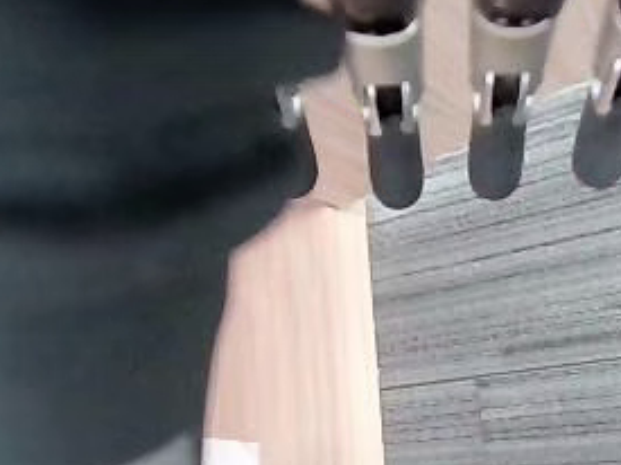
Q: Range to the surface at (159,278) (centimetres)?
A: 6.2
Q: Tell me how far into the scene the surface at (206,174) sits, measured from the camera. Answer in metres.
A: 0.063
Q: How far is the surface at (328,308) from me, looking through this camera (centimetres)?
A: 65.8
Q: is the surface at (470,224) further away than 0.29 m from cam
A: yep
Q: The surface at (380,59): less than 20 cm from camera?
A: yep
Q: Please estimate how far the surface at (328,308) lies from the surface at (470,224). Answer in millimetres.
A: 158
